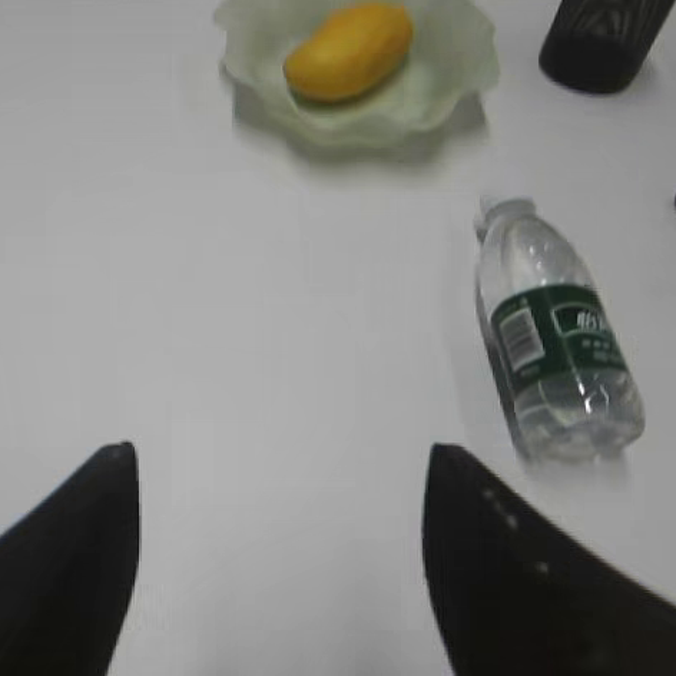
Query: Okay, and how long is the bottle seen at (573, 390)?
(A) 7.7 centimeters (B) 15.9 centimeters
Result: B
Query: How far is the bottle seen at (573, 390) from where the picture was taken?
(A) 23.9 centimeters (B) 34.3 centimeters
Result: B
